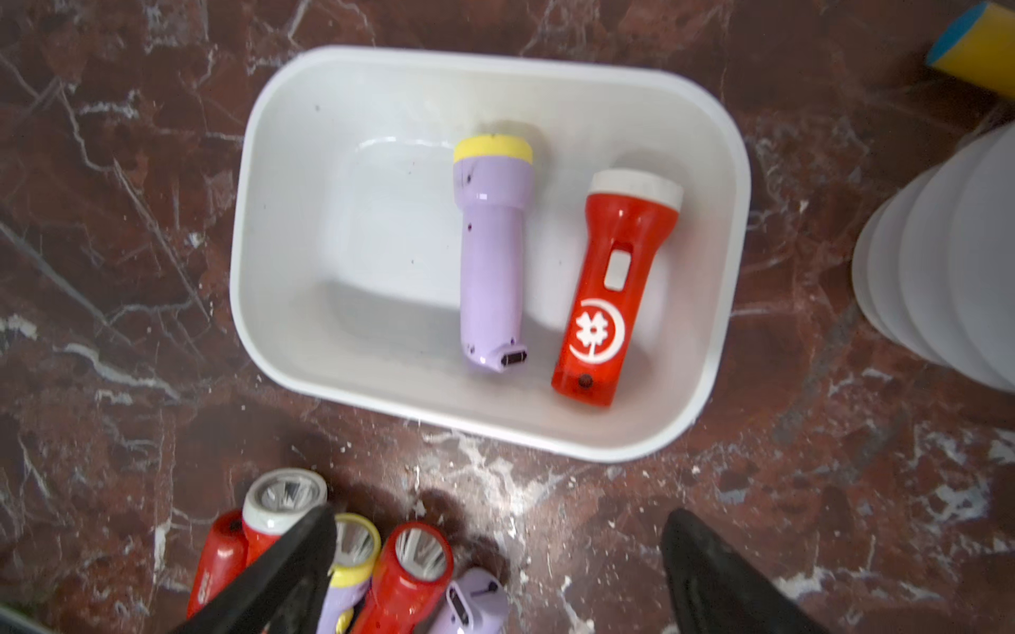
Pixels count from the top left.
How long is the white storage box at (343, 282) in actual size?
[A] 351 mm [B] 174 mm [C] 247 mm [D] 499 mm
C
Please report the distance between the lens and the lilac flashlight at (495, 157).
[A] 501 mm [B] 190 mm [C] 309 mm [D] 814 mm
B
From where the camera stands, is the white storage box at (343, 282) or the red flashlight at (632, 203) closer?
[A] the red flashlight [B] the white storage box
A
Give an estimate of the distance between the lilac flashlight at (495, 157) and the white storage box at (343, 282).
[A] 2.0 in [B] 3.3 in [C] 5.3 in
C
